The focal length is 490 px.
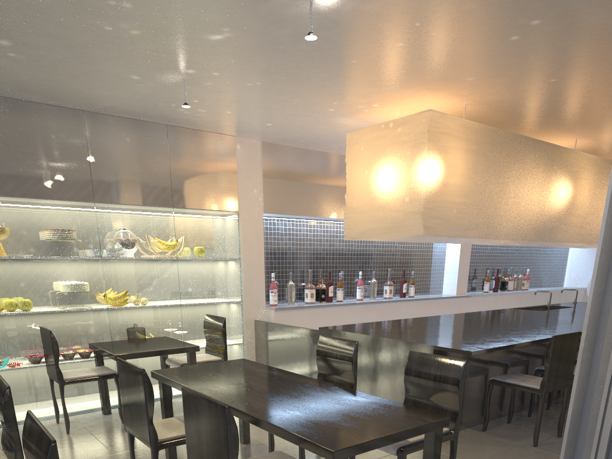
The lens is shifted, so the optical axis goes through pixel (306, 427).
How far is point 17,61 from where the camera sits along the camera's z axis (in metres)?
1.48

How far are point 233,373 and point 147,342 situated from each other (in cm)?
79

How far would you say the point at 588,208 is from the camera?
256cm

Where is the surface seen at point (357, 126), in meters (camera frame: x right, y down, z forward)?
(0.23, -1.33, 2.18)

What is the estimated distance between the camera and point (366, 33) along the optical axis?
1.30 meters

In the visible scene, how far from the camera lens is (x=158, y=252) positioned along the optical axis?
2269 mm

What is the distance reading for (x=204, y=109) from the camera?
6.35ft

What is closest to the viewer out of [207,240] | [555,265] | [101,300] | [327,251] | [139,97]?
[139,97]

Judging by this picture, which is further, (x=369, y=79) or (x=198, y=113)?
(x=198, y=113)

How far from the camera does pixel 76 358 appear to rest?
2.17 metres

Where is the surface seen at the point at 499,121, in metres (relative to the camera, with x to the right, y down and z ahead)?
(0.83, -1.31, 2.10)

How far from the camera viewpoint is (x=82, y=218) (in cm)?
204

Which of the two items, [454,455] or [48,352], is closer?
[454,455]

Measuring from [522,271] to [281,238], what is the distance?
2.44 meters

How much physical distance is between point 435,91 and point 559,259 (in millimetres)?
3622

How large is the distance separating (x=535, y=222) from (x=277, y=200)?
128 centimetres

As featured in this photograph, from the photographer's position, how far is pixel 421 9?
117cm

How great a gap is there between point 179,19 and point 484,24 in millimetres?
766

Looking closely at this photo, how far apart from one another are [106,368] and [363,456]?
117cm

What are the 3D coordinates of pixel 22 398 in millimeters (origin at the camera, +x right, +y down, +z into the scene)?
(-1196, -119, 2075)

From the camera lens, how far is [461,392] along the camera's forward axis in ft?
4.27

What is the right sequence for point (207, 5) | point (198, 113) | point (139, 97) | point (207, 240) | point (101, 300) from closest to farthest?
point (207, 5) → point (139, 97) → point (198, 113) → point (101, 300) → point (207, 240)

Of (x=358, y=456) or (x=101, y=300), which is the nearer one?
(x=358, y=456)
